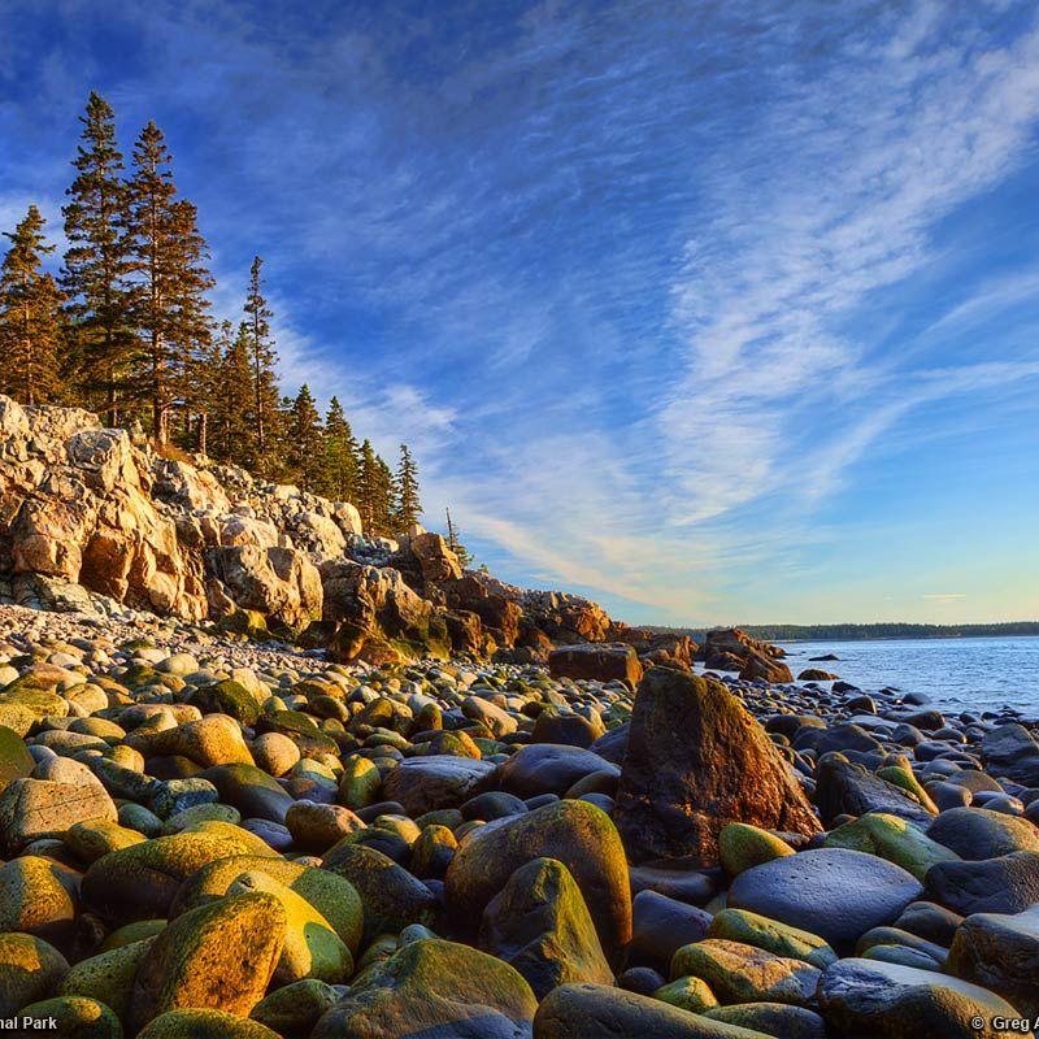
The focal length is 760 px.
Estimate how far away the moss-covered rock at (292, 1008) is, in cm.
259.6
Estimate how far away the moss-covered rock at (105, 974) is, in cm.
271.9
